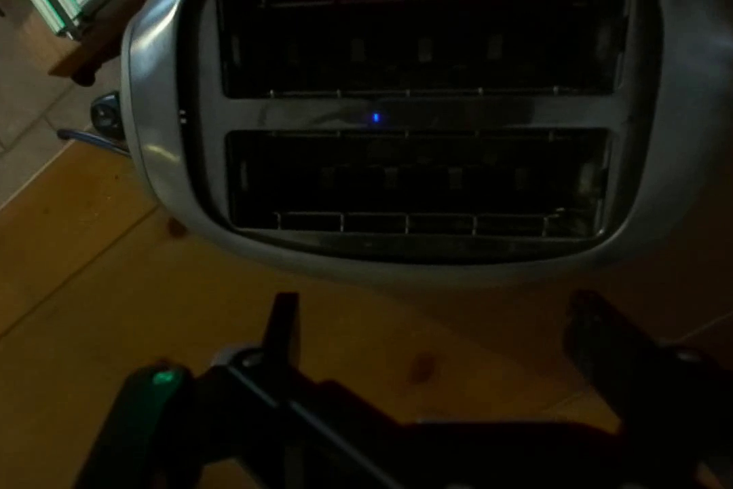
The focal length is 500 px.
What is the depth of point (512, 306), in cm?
36.5
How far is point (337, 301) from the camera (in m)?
0.388
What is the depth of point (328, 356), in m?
0.401
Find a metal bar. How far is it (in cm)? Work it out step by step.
Pixel: (415, 114)
Endpoints: (227, 115), (626, 113)
Size in pixels = √((626 - 227)² + (115 - 113)²) = 399 px
True size ≈ 14.1 cm
Depth = focal length × true size / size in pixels = 500 × 14.1 / 399 = 17.7 cm
